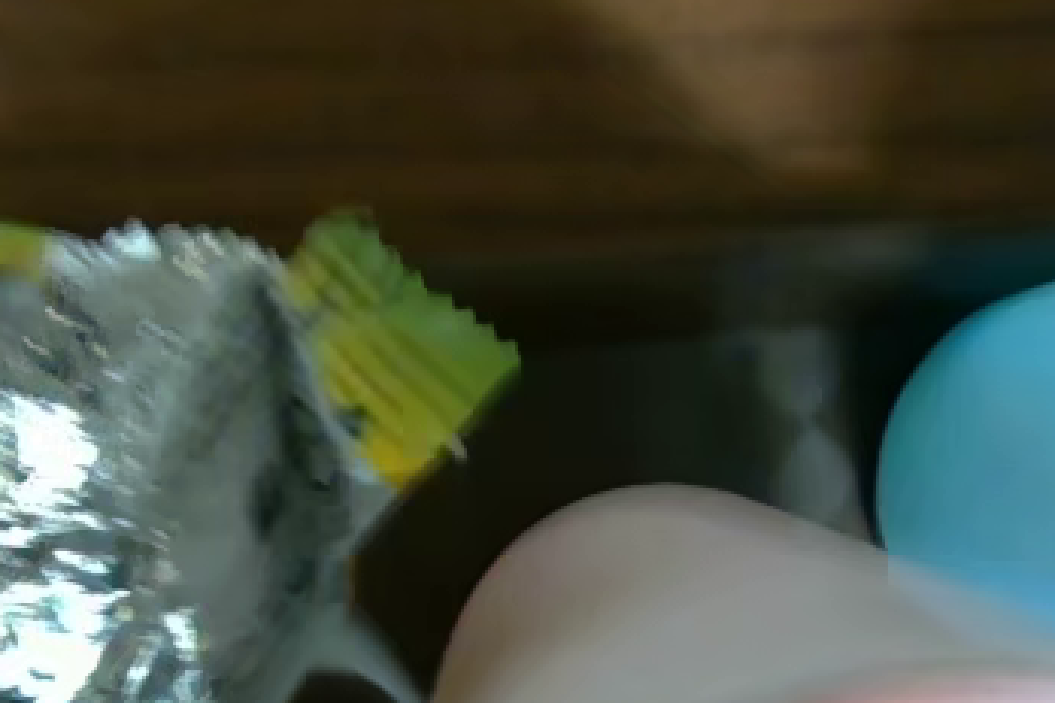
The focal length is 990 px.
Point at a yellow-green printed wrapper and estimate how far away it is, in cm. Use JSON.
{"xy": [413, 362], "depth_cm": 7.4}
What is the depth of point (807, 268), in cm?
14.6
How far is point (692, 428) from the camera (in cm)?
14.4
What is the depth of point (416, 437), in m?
0.071
